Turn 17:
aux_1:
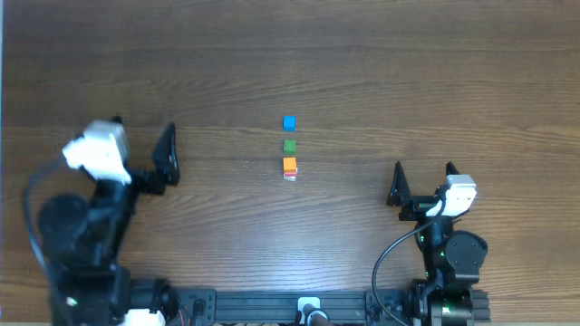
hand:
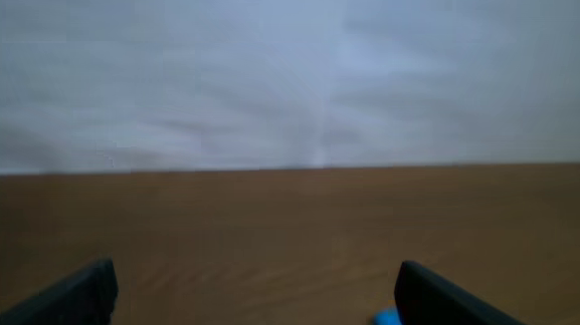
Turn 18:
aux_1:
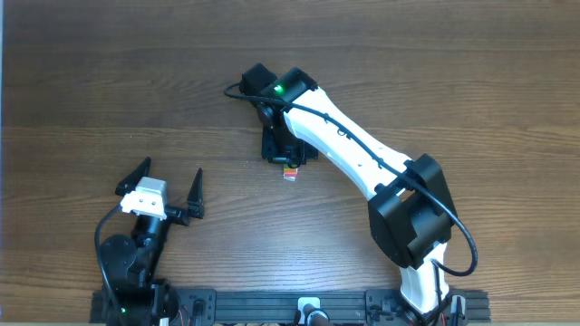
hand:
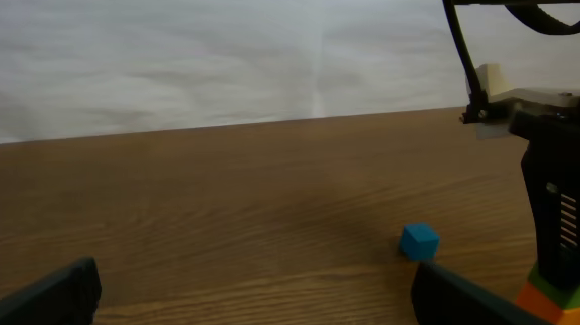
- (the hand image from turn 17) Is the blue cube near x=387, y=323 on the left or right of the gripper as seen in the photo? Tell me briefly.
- Right!
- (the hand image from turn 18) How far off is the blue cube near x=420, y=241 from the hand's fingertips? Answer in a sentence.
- Distance is 11.4 inches.
